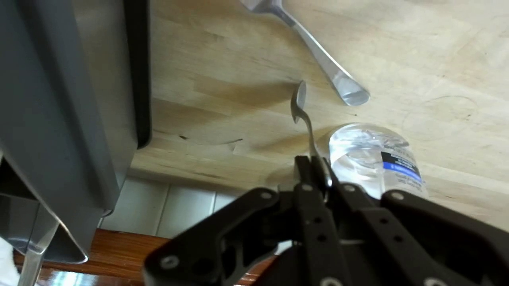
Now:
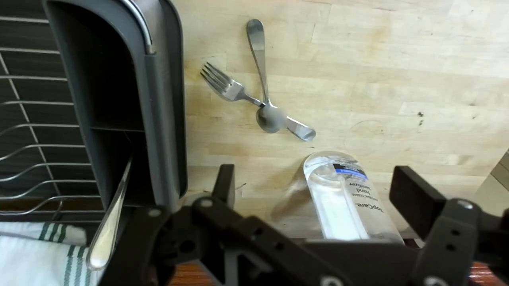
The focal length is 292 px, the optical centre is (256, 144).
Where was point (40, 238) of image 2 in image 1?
out of view
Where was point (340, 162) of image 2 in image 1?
[391, 150]
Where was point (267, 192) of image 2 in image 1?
[268, 155]
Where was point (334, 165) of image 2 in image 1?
[381, 154]
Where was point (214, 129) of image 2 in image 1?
[208, 55]
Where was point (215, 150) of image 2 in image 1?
[205, 87]
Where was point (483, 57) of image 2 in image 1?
out of view
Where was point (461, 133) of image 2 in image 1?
out of view
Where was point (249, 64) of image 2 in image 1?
out of view
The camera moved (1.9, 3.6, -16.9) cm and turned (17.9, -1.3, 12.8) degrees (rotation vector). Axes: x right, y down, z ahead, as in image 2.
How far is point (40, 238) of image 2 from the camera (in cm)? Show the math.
In image 1: out of view, so can't triangulate
Depth ≈ 36.8 cm
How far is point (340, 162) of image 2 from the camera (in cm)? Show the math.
In image 1: (391, 150)
Lens distortion: small
With the camera's turn undone = (391, 150) rotated by (-17.9, 1.3, -12.8) degrees = (413, 211)
Disparity in x = 413 − 340 = 73 px
Pixels from centre = 413 − 256 = 157 px
Depth = (focal length × move right − pixels from centre × move ahead) / disparity = (292 × 1.9 − 157 × (-16.9)) / 73 = (554.8 − (-2653.3)) / 73 = 3208.1 / 73 = 43.9 cm
